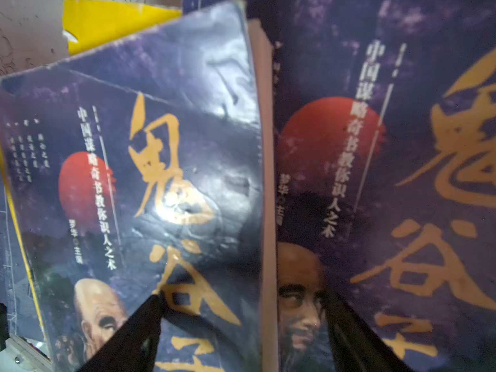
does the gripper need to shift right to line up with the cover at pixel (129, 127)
No.
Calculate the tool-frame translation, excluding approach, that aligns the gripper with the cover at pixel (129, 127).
Left by 0.041 metres / up by 0.069 metres.
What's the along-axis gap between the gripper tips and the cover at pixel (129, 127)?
0.020 metres.
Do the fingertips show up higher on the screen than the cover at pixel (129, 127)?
No.
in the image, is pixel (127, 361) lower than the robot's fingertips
Yes.
